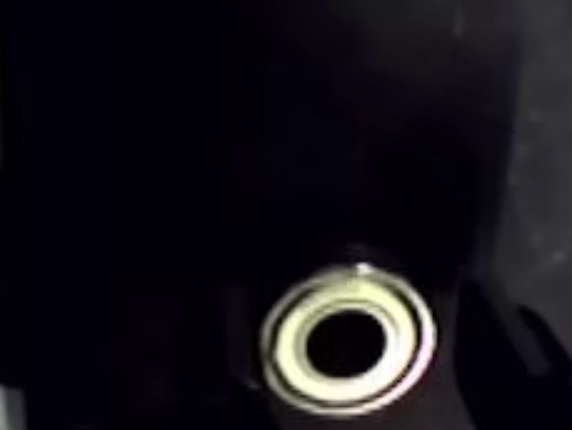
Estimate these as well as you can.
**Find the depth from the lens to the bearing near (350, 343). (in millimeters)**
187

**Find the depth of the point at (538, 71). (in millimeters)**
175

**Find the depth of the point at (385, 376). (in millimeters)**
186

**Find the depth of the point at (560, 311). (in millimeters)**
200

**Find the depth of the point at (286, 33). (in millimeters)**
167

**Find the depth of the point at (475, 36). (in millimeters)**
171

